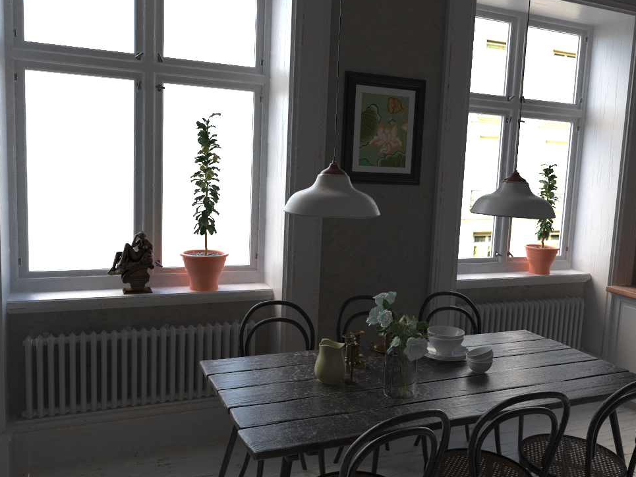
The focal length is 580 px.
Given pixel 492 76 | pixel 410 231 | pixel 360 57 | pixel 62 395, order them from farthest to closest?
pixel 492 76 > pixel 410 231 > pixel 360 57 > pixel 62 395

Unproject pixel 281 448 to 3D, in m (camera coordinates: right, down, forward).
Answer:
(-0.12, 0.68, 1.90)

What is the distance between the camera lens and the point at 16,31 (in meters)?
2.97

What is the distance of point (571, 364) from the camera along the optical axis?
2.79 m

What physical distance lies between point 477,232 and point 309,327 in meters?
5.98

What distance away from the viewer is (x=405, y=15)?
3309 millimetres

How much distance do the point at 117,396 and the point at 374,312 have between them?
1.66 m

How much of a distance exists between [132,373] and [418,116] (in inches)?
84.2

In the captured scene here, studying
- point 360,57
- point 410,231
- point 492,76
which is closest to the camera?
point 360,57

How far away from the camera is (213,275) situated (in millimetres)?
3287

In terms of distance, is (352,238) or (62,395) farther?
(352,238)

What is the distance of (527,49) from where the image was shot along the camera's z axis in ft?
27.6

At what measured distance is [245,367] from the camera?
103 inches

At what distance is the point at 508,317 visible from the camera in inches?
159

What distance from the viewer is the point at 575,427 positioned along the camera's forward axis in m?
3.76

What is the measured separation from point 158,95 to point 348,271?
1.45 meters

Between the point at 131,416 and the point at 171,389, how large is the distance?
0.26 metres

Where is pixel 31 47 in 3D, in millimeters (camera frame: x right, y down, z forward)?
(-1436, -964, 3012)

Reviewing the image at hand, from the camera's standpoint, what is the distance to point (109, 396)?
321 cm

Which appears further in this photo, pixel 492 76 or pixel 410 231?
pixel 492 76

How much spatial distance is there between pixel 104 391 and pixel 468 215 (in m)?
6.37

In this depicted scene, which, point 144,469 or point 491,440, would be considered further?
point 491,440

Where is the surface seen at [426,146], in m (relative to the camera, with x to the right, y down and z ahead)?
(0.65, -0.55, 3.48)
